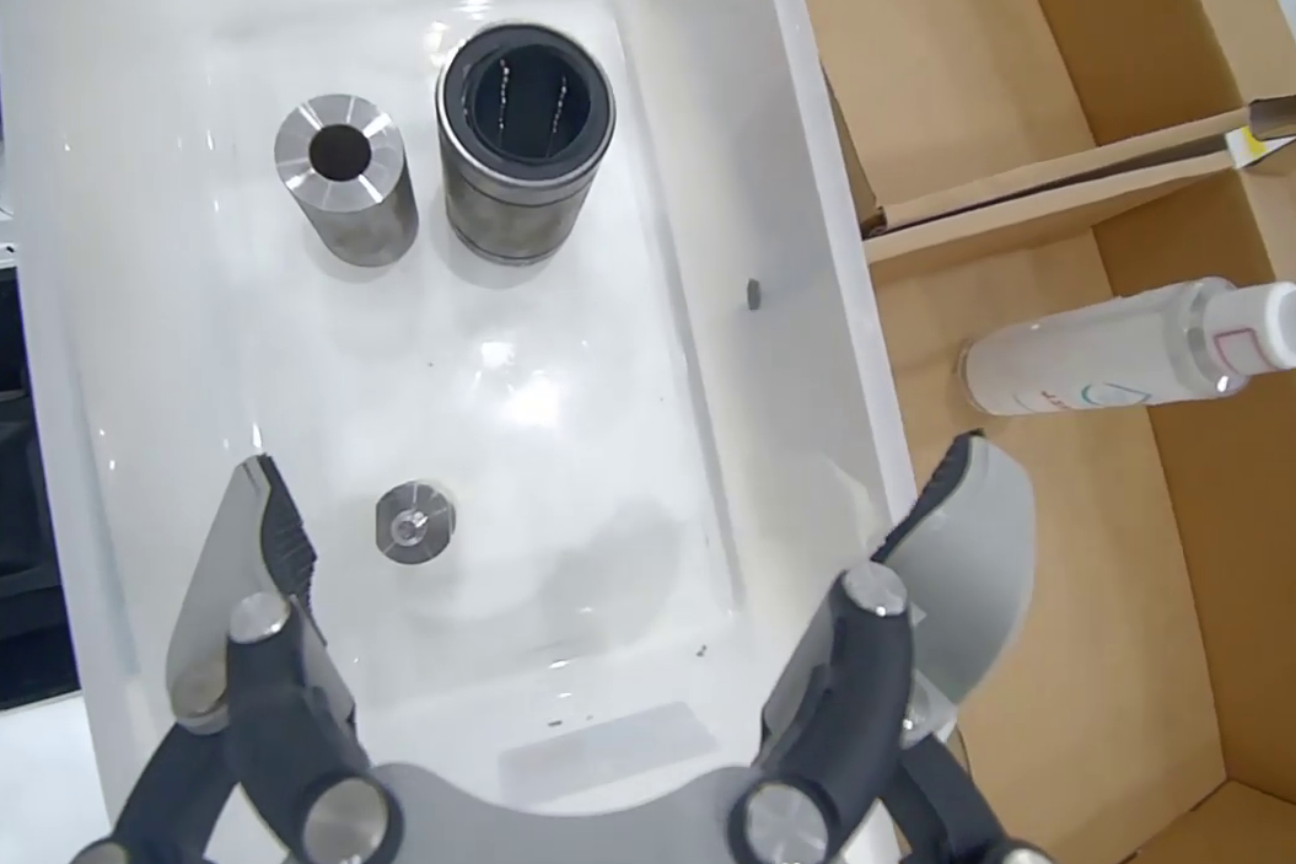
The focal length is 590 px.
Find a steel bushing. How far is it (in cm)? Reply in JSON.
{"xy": [343, 178], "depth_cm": 18.8}
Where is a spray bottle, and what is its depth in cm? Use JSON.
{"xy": [1132, 365], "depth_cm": 18.8}
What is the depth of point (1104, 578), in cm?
27.0
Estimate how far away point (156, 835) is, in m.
0.072
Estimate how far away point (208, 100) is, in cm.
21.9
